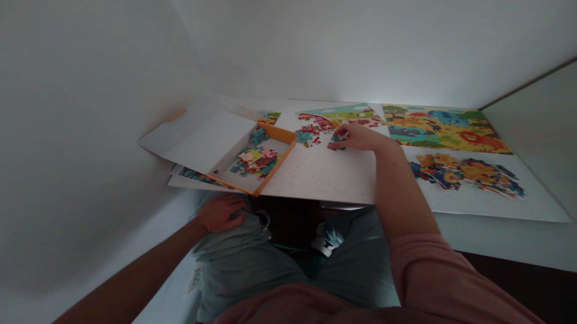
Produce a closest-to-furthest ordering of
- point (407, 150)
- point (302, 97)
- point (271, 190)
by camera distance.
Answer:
1. point (271, 190)
2. point (407, 150)
3. point (302, 97)

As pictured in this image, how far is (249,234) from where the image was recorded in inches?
16.00

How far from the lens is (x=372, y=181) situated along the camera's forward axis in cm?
38.7

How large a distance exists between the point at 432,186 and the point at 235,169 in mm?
483

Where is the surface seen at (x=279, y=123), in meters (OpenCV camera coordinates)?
(-0.029, -0.160, 0.478)

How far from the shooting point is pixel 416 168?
0.413 m

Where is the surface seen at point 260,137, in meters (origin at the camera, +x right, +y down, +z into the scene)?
(-0.079, -0.089, 0.418)

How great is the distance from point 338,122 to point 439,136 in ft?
0.962

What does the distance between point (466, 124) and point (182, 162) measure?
813mm

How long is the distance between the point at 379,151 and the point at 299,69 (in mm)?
417

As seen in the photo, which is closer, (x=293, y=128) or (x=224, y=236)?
(x=224, y=236)

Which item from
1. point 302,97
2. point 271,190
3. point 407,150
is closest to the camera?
point 271,190

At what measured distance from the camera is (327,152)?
1.418 ft

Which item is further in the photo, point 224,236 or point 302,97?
point 302,97

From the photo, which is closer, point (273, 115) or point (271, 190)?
point (271, 190)

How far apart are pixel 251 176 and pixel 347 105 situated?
0.447m

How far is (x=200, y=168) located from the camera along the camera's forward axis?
31.7 centimetres

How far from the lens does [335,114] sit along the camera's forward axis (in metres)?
0.511

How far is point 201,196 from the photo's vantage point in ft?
1.590

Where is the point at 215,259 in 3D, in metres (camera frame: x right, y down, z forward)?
(-0.171, 0.299, 0.357)

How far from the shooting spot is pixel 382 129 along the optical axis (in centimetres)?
48.0

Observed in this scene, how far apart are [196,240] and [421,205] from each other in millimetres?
473

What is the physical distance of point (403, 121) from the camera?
50.8 centimetres
